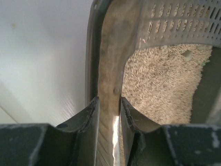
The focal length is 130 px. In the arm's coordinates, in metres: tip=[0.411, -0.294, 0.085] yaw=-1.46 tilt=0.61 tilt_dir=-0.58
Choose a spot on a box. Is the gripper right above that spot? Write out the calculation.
Box: pixel (109, 66)
Going straight down, the gripper lands at: (109, 100)
Offset right in the image ≈ -0.002 m
Offset up in the image ≈ 0.039 m
Image right, in the arm's axes = (cos(yaw), sin(yaw)) = (cos(-1.46), sin(-1.46)) = (0.111, -0.994)
Image up, in the arm's axes = (-sin(yaw), cos(yaw)) = (0.994, 0.111)
Move = offset right · image right + offset up · image up = -0.002 · (0.111, -0.994) + 0.039 · (0.994, 0.111) = (0.039, 0.006) m
Goal = tip + move = (0.411, -0.294) + (0.039, 0.006) = (0.450, -0.288) m
Length of the move = √(0.039² + 0.006²) = 0.039 m
Lined up (within 0.02 m)? 0.039 ≥ 0.02, so no
